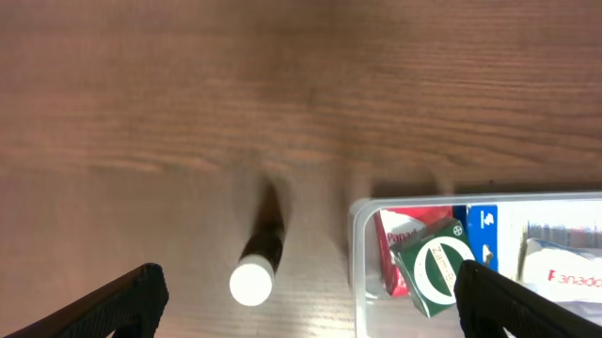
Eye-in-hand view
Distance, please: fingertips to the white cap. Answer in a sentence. From the fingertips, the distance to the white cap comes to 13 centimeters.
